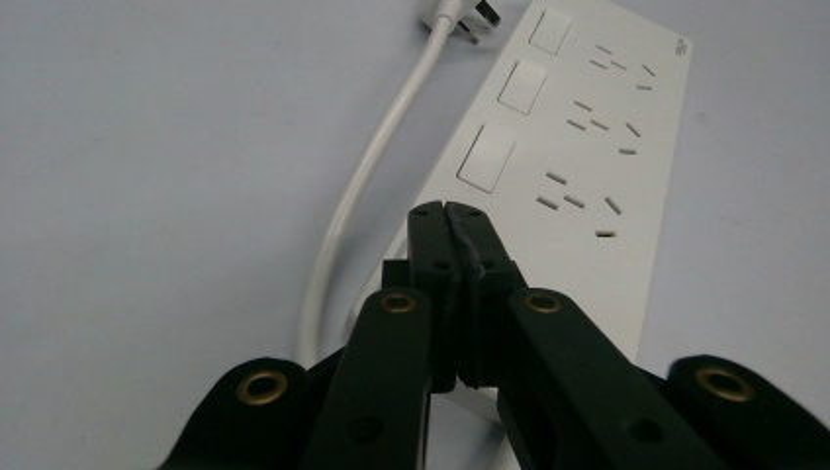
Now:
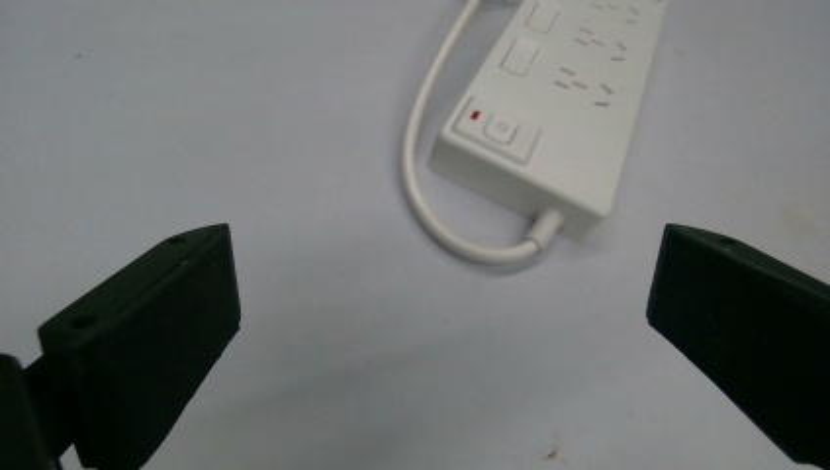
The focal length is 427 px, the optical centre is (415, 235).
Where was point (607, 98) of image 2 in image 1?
[615, 224]
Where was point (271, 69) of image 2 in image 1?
[113, 175]
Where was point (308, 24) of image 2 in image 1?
[185, 94]
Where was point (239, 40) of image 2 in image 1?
[70, 125]
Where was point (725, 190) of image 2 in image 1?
[774, 340]
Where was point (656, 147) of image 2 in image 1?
[679, 274]
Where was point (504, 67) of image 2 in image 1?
[462, 178]
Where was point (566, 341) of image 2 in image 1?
out of view
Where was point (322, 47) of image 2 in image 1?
[200, 133]
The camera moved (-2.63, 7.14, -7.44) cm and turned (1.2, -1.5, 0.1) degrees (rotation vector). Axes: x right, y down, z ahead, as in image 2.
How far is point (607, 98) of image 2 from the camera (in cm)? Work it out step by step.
Same point in image 1: (615, 224)
Lens distortion: small
Without the rotation = (615, 224) rotated by (-1.2, 1.5, -0.1) degrees = (629, 232)
Shift in y = 232 − 98 = 134 px
Pixels from centre = 232 − 235 = -3 px
Depth = (focal length × move down − pixels from centre × move ahead) / shift = (427 × 7.14 − (-3) × (-7.44)) / 134 = (3048.78 − 22.32) / 134 = 3026.46 / 134 = 22.6 cm
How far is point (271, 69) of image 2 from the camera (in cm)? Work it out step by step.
Same point in image 1: (113, 175)
Lens distortion: small
Without the rotation = (113, 175) rotated by (-1.2, 1.5, -0.1) degrees = (130, 186)
Shift in x = 130 − 271 = -141 px
Pixels from centre = 130 − 415 = -285 px
Depth = (focal length × move right − pixels from centre × move ahead) / shift = (427 × (-2.63) − (-285) × (-7.44)) / (-141) = (-1123.01 − 2120.4) / (-141) = -3243.41 / (-141) = 23.0 cm
